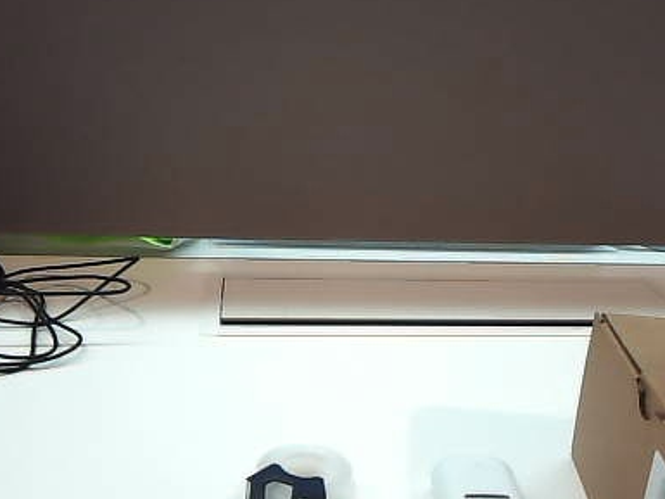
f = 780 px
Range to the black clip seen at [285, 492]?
14.9 inches

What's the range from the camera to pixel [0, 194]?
26.7 inches

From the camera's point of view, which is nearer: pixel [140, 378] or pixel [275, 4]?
pixel [140, 378]

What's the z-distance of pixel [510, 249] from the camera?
29.5 inches

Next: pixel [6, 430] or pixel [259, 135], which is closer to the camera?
pixel [6, 430]

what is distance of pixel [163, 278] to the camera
25.8 inches

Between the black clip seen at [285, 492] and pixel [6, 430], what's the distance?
6.6 inches

